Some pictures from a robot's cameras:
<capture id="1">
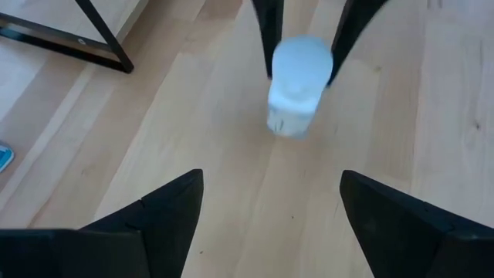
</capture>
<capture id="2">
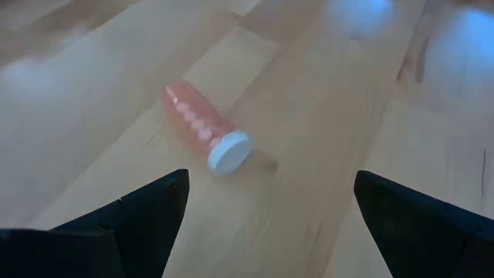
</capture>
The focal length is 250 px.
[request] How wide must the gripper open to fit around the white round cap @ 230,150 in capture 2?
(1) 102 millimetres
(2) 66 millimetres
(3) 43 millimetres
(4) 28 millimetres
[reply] 4
